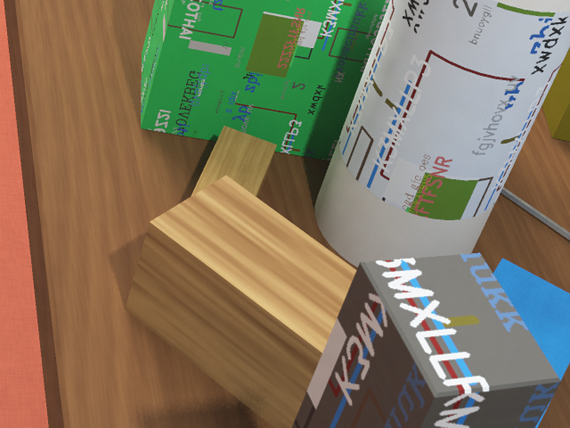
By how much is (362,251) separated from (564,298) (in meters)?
0.091

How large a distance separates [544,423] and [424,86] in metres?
0.150

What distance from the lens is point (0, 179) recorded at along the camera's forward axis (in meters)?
1.926

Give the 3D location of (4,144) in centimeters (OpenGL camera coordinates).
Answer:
(-37.1, 9.1, -197.9)

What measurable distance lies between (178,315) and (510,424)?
0.750 feet

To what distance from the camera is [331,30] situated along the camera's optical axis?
0.671 m

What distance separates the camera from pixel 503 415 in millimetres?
383

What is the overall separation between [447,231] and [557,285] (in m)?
0.078

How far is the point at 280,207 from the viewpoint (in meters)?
0.686

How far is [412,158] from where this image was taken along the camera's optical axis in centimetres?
62.6

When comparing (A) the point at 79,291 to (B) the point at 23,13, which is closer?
(A) the point at 79,291

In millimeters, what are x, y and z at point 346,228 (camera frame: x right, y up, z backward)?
(27, -7, -664)

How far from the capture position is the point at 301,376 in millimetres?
563

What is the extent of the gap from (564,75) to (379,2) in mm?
163

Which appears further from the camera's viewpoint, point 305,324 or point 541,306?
point 541,306

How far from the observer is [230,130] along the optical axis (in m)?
0.689

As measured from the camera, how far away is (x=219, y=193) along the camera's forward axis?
0.604 metres

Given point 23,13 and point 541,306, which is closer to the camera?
point 541,306

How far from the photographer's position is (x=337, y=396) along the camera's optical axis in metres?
0.410

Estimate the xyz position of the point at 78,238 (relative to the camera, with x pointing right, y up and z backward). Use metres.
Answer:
(-0.088, -0.010, -0.635)

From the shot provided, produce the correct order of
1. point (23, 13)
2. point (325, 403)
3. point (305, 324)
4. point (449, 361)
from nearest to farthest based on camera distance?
point (449, 361) → point (325, 403) → point (305, 324) → point (23, 13)

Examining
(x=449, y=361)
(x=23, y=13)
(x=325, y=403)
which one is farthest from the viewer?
(x=23, y=13)
